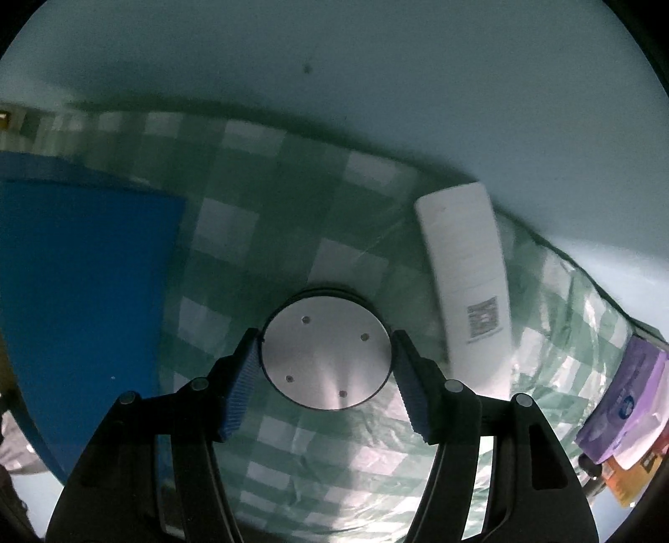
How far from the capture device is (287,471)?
0.16m

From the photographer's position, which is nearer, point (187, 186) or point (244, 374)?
point (244, 374)

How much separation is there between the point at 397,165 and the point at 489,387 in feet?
0.45

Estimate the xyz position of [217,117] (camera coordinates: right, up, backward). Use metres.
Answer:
(-0.061, 0.089, -0.121)

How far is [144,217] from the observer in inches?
3.92

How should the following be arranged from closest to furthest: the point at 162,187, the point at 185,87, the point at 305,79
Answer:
the point at 305,79, the point at 185,87, the point at 162,187

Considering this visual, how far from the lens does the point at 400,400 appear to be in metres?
0.14

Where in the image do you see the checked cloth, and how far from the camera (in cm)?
[251, 234], 13.1 cm

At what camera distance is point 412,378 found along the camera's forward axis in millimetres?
84

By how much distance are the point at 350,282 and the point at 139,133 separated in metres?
0.17

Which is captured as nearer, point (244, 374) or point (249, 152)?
point (244, 374)

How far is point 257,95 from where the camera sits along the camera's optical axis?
10.1 cm

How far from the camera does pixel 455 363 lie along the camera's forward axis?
119 millimetres

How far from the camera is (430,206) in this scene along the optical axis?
0.11 metres

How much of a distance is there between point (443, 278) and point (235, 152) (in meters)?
0.12

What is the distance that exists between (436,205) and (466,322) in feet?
0.20

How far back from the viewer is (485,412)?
6.3 cm

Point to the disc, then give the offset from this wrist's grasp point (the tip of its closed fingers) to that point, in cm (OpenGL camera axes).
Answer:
(327, 351), offset (0.0, 0.2, 2.2)

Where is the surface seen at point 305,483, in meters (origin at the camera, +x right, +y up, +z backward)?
(-0.014, -0.172, -0.159)
